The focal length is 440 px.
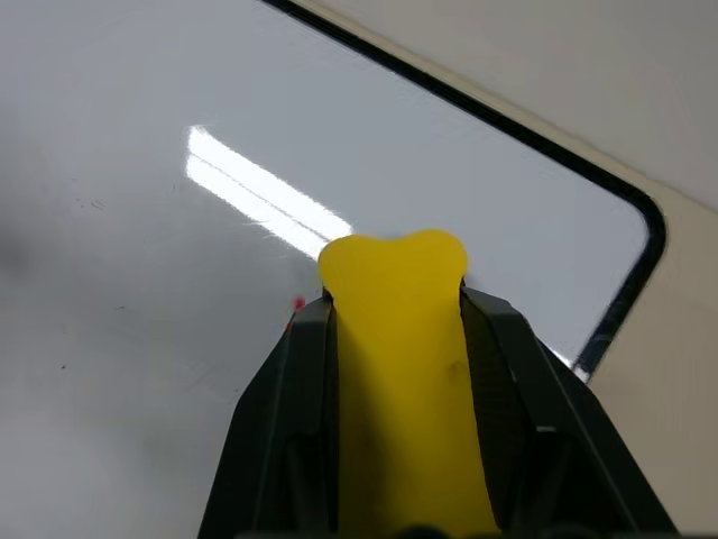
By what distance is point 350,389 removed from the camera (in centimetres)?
9.0

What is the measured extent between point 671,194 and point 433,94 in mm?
69

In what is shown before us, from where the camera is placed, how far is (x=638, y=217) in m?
0.115

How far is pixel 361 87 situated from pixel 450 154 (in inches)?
1.26

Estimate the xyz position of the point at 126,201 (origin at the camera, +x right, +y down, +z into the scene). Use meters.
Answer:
(-0.063, -0.019, 0.122)

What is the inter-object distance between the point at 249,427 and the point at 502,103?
0.354ft

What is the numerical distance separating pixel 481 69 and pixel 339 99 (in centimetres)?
4.2

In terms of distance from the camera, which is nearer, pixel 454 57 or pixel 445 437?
pixel 445 437

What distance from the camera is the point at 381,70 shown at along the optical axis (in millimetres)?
127

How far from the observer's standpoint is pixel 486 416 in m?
0.079

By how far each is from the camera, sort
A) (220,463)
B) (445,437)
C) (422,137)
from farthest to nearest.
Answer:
(422,137) → (445,437) → (220,463)

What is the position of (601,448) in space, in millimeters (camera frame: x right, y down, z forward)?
(34, 25, 60)

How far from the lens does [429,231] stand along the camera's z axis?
0.102 metres

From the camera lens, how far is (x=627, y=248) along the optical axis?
113 millimetres

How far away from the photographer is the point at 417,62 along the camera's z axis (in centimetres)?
12.7

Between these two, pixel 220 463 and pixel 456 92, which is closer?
pixel 220 463

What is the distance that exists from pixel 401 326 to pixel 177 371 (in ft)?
0.189

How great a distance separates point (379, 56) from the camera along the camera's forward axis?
0.128 m

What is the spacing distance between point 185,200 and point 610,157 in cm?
11.6

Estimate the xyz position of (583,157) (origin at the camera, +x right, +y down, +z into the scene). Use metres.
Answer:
(0.063, -0.031, 0.120)

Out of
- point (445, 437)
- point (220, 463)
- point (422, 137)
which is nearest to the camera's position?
point (220, 463)

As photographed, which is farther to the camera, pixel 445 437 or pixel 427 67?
pixel 427 67

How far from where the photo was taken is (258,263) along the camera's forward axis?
11.7cm
